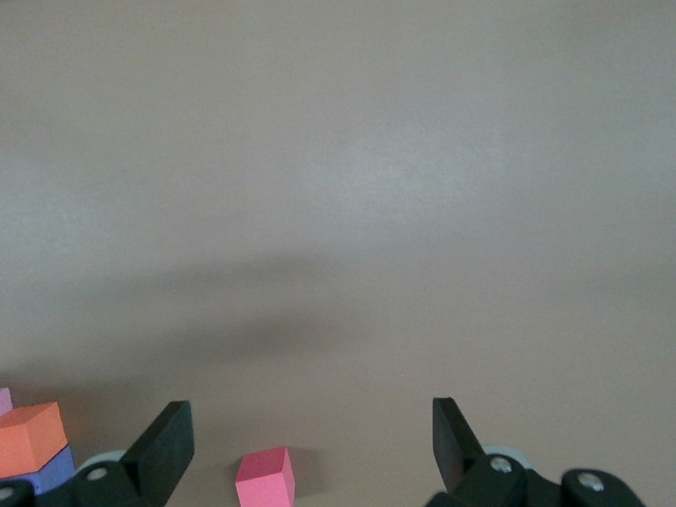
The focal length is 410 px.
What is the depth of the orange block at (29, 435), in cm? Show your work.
True span ~ 8.4 cm
Opposite edges: (24, 406), (35, 471)
Span in pixels = sqrt((35 - 24)**2 + (471 - 406)**2) = 66 px
Distance from the camera = focal length * true span / span in pixels = 410 * 8.4 / 66 = 52.2 cm
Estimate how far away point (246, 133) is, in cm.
51.8
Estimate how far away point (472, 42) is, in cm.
51.5
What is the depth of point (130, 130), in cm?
51.4
